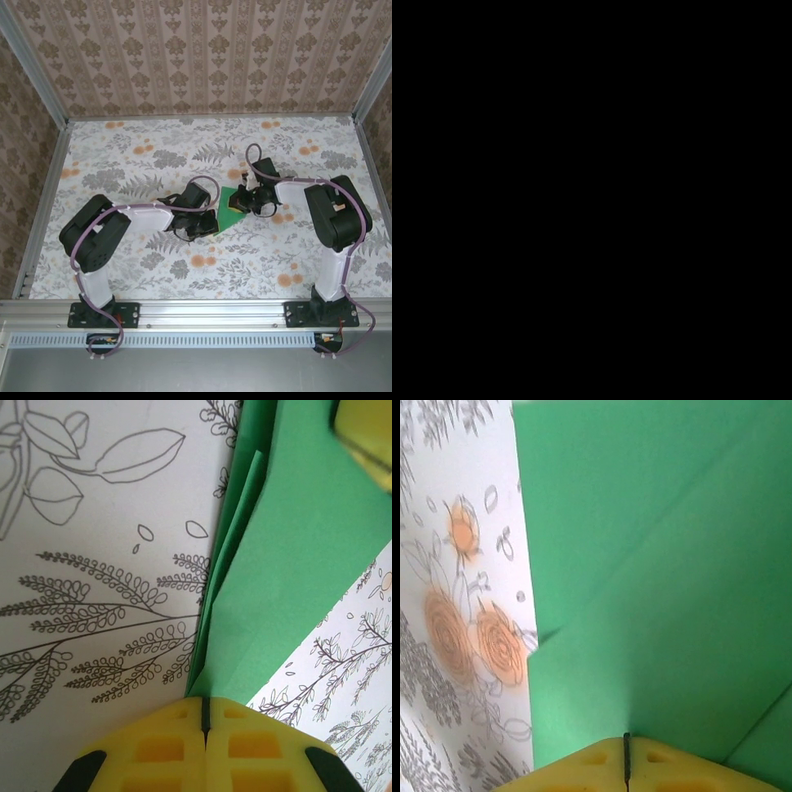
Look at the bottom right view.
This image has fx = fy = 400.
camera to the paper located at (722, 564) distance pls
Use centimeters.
6.3 centimeters or so.
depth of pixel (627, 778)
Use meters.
Around 0.070 meters.
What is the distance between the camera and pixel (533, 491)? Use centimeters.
Roughly 9.4 centimeters.
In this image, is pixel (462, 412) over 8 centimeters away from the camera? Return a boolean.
true
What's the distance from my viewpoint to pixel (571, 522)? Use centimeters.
About 8.7 centimeters from the camera.
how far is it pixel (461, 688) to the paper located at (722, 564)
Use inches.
Close to 5.4 inches.
